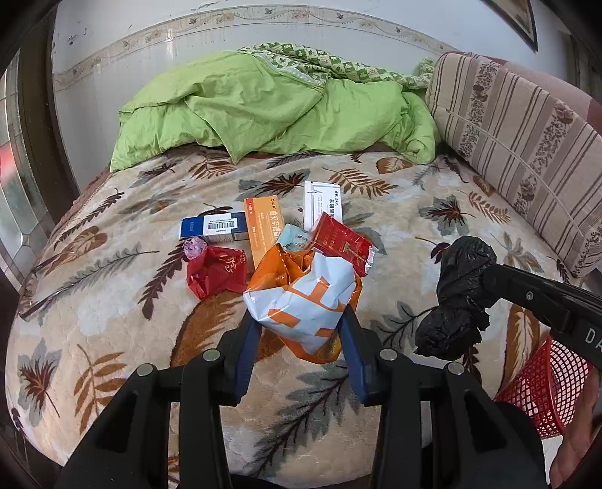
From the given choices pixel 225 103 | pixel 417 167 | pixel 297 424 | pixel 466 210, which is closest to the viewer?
pixel 297 424

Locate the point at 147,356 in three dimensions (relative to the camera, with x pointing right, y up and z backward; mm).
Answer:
(-154, -106, -178)

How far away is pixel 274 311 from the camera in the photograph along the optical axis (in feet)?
0.312

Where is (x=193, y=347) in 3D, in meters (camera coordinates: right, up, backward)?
(-0.104, -0.094, -0.194)

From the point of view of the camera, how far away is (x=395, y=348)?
7.91 inches

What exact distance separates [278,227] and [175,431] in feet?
0.841

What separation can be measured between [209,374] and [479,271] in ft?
0.529

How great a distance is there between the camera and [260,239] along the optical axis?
273 mm

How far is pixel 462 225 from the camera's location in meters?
0.367

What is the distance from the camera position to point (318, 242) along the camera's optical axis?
246 millimetres

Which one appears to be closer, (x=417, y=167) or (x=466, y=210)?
(x=466, y=210)

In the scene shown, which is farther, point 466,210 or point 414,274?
point 466,210

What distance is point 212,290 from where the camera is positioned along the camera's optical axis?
0.732 feet

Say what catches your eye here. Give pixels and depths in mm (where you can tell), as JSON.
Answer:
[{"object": "striped cushion", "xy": [527, 147]}, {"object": "red packet", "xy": [339, 241], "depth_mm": 261}, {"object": "green quilt", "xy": [271, 109], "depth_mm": 530}, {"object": "orange box", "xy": [263, 230], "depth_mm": 281}, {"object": "white box", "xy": [324, 203], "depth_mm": 309}, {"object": "red crumpled wrapper", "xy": [216, 273], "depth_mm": 240}]

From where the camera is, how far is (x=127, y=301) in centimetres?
22.5

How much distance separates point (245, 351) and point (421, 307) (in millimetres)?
225

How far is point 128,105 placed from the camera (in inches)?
20.72

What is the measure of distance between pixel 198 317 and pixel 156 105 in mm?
630
